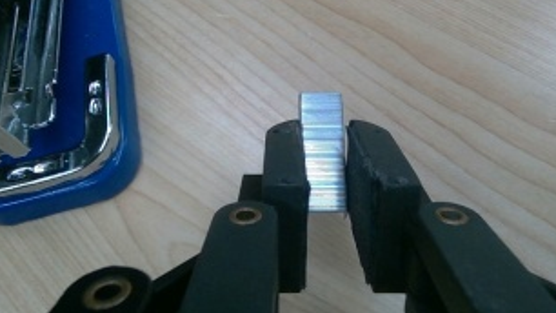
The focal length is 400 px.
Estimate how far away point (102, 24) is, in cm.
15.9
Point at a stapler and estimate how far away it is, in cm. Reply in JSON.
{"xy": [40, 131], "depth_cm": 13.1}
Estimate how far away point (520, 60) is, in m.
0.15
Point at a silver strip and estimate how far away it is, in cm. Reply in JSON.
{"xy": [318, 104], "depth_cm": 10.1}
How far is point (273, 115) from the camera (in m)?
0.15
